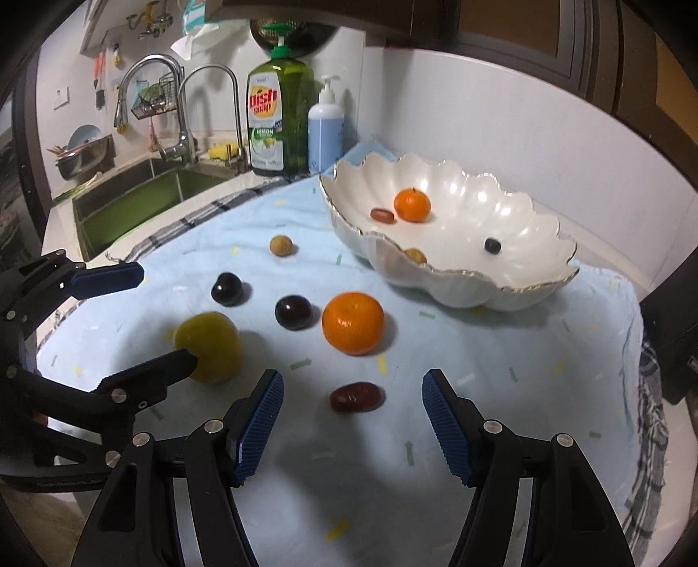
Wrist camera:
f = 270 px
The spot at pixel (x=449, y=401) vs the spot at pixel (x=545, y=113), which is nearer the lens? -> spot at pixel (x=449, y=401)
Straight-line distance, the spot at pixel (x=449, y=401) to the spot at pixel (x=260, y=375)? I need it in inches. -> 5.1
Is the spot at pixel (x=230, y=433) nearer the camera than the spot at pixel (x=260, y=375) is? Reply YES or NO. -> YES
